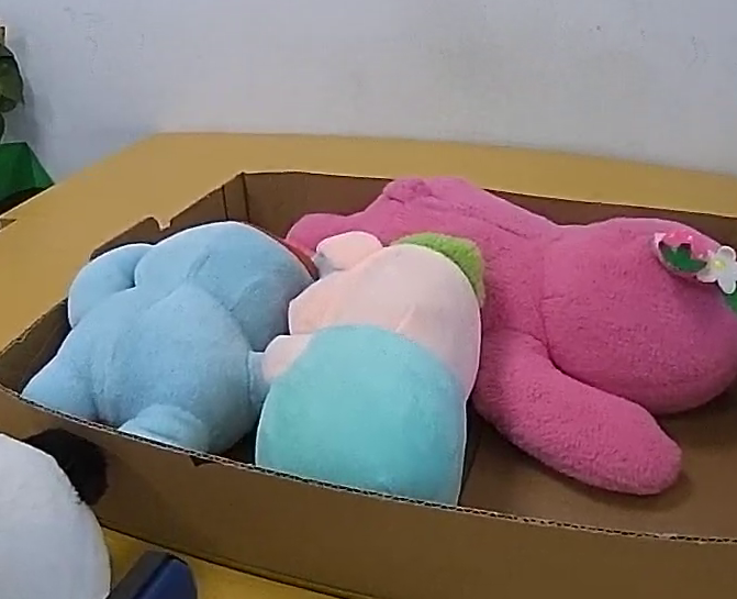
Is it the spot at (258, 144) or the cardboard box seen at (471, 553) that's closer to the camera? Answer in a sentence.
That would be the cardboard box seen at (471, 553).
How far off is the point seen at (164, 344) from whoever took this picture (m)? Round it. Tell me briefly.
Depth: 0.35 metres.
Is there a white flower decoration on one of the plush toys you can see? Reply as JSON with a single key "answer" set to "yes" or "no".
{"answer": "yes"}
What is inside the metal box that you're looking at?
The box is cardboard, not metal; it holds plush toys.
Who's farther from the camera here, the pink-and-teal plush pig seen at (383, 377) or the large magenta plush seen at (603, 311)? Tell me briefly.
The large magenta plush, by depth.
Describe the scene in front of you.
A shallow cardboard box sits on a yellow surface against a pale wall, holding three plush toys: a light blue one, a pink-and-teal one and a bright pink one. A white, furry object with a black part is partly visible at the lower left, outside the box.
